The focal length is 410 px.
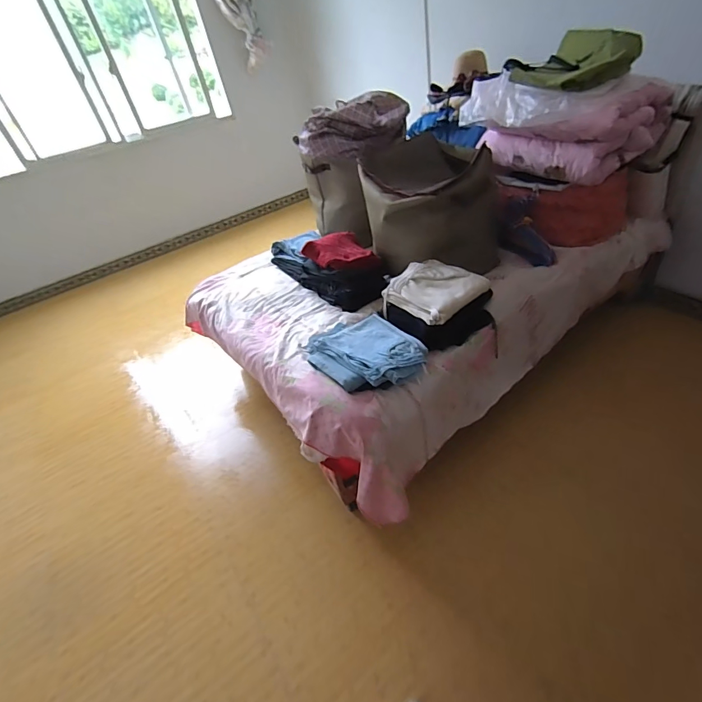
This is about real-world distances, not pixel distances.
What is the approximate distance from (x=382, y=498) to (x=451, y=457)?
56.4 cm

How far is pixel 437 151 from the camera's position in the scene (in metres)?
1.845

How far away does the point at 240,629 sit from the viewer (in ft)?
4.524

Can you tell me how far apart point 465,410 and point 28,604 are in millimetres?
1827

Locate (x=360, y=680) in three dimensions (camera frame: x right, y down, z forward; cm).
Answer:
(3.0, 96.6, 118.6)

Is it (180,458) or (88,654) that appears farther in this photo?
(180,458)

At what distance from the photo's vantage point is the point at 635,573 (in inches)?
51.29

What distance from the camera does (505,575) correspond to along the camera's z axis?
1.373m

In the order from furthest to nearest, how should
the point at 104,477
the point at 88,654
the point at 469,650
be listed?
the point at 104,477, the point at 88,654, the point at 469,650

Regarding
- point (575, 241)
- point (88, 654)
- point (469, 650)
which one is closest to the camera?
point (469, 650)

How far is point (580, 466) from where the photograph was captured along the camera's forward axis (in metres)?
1.694

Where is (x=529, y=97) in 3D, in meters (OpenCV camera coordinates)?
(0.680, -0.966, 1.535)

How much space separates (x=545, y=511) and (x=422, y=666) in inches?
29.27

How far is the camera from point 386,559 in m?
1.436

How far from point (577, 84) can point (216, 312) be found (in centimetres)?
167.9

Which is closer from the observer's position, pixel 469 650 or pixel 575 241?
pixel 469 650

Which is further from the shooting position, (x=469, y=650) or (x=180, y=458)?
(x=180, y=458)

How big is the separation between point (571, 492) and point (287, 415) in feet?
3.896

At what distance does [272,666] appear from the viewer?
1.288m

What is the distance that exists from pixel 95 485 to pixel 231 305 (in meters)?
1.088

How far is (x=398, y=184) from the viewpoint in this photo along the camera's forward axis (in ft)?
6.656

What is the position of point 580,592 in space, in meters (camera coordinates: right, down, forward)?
(0.743, 0.783, 1.285)

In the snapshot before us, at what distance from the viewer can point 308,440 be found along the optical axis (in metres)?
1.270
